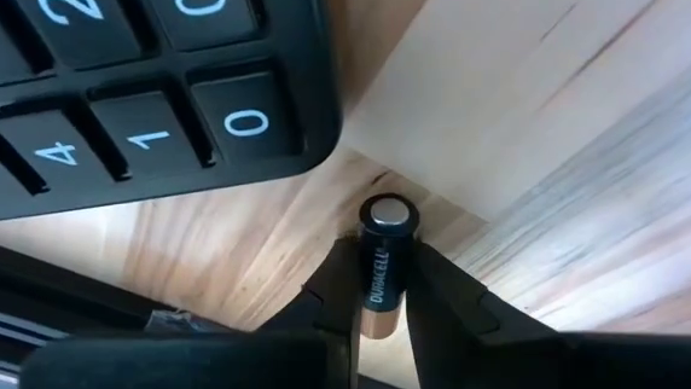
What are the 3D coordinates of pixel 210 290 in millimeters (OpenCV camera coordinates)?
(-42, 30, 121)

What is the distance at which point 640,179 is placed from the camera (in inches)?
2.86

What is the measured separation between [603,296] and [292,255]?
0.265 ft

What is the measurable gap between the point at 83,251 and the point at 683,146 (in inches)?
5.77

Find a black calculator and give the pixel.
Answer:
(140, 70)

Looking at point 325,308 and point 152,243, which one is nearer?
point 325,308

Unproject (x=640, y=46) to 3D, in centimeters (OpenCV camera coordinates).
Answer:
(4.3, -2.2, 5.6)

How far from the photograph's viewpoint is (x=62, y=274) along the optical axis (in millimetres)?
124

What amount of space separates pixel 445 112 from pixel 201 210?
0.06 meters

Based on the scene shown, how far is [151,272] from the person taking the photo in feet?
0.39

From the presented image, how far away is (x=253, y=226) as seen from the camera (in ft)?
0.32

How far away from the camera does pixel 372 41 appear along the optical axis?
6.1 cm

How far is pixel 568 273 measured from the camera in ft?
0.31

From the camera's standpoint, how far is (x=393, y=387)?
16.3 cm

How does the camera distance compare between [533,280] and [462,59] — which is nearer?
[462,59]

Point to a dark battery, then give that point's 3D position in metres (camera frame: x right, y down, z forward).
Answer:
(384, 256), at (0.009, 0.014, 0.086)

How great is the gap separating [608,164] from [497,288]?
0.147 ft

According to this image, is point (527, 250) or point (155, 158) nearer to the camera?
point (155, 158)

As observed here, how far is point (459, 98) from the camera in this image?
6.5 cm
